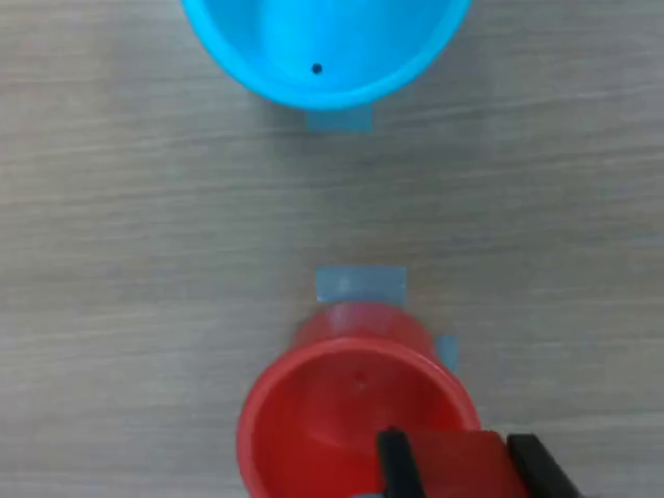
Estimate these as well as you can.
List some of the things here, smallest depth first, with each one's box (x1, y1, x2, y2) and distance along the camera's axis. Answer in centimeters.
1. blue cup: [183, 0, 470, 112], 28.0 cm
2. blue tape piece: [306, 105, 372, 132], 29.0 cm
3. blue tape piece: [315, 266, 407, 304], 30.9 cm
4. blue tape piece: [436, 336, 458, 374], 31.2 cm
5. red cup: [238, 302, 480, 498], 31.5 cm

